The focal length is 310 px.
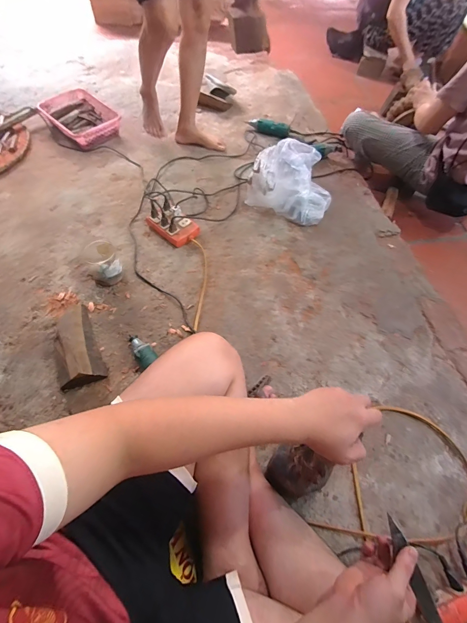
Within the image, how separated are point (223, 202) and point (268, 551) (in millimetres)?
1015

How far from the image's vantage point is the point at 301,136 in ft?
4.255

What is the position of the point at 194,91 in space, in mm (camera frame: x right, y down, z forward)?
(-145, -828, 1163)

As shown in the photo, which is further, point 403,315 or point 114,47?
point 114,47

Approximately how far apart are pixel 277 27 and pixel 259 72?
67.1 centimetres

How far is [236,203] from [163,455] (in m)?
0.972

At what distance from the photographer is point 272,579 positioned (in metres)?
0.508

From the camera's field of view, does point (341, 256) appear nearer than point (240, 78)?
Yes

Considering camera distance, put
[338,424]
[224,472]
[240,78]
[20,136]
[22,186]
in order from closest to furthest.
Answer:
[338,424] → [224,472] → [22,186] → [20,136] → [240,78]

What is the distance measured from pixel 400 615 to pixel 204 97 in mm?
1734

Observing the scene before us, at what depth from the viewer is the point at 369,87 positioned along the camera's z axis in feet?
5.391

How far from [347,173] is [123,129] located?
953 mm

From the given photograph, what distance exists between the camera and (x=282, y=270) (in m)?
0.993

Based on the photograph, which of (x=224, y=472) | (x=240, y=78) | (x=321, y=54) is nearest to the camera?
(x=224, y=472)

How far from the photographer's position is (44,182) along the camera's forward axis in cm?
114.8

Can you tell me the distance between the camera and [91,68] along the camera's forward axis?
1.552 metres

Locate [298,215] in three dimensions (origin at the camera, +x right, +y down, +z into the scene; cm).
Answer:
(22.7, -33.4, 107.4)

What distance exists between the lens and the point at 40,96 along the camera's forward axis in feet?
4.672

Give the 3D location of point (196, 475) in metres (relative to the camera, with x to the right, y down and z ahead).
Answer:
(-0.066, 0.295, 0.560)

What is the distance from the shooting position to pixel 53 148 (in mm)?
1268

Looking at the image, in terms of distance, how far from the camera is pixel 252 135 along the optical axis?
133.2 centimetres

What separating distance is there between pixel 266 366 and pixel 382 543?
447mm

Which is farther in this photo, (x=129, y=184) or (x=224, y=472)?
(x=129, y=184)
